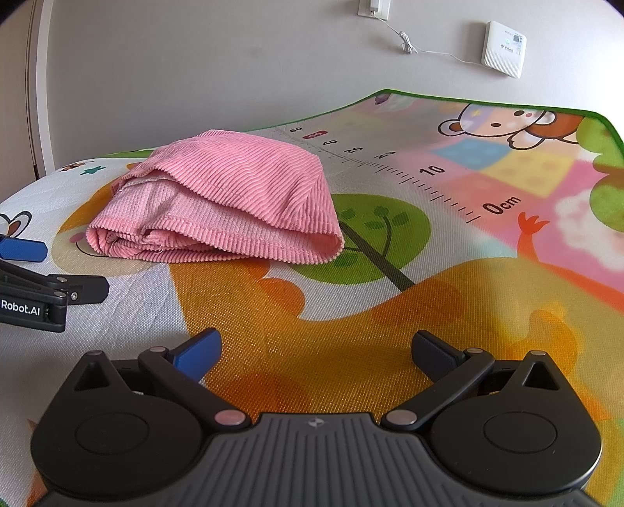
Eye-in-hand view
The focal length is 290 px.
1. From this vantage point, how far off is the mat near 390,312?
178 millimeters.
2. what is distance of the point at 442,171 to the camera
338 millimeters.
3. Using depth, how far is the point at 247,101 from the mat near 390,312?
874 millimeters.
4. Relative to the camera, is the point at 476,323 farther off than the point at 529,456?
Yes.
